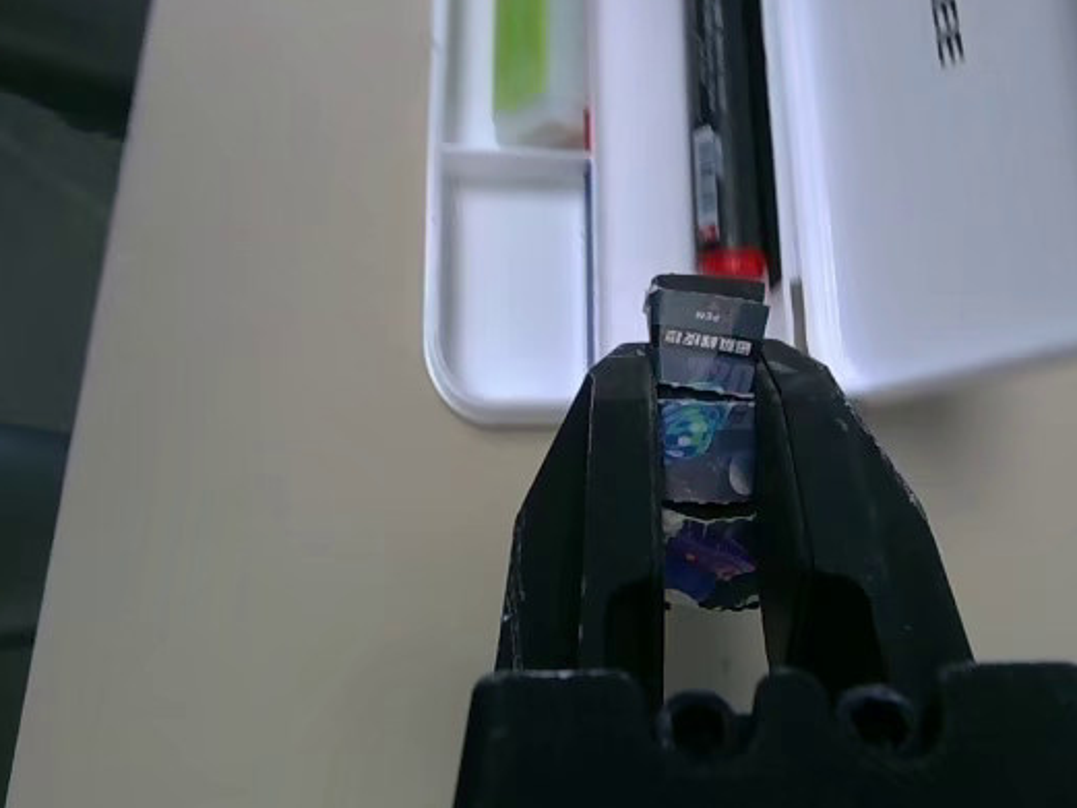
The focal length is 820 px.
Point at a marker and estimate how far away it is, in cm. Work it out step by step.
Location: (724, 164)
Endpoints: (689, 74), (751, 70)
Size in pixels = sqrt((751 - 689)**2 + (74 - 70)**2) = 62 px
Actual size ~ 1.6 cm
Distance = focal length * actual size / size in pixels = 820 * 1.6 / 62 = 21.2 cm
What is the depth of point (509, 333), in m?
0.195
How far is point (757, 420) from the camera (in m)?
0.110
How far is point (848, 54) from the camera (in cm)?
20.4
